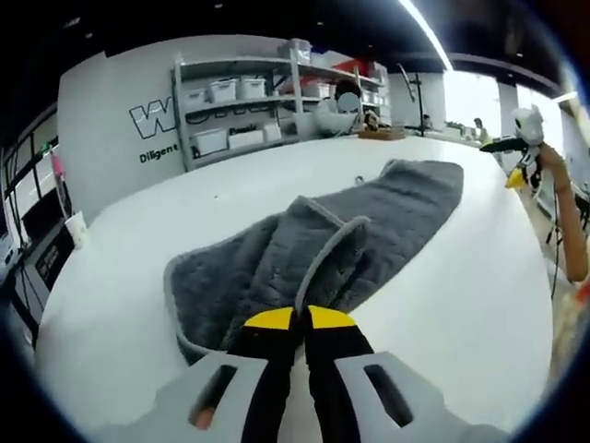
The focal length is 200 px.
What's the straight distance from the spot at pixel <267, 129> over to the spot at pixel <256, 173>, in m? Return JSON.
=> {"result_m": 2.20}
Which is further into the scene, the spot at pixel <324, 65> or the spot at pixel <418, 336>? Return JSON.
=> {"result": "spot at pixel <324, 65>"}
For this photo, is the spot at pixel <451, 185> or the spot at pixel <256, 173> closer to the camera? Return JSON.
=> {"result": "spot at pixel <451, 185>"}
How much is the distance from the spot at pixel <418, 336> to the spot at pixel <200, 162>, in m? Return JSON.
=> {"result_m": 2.32}
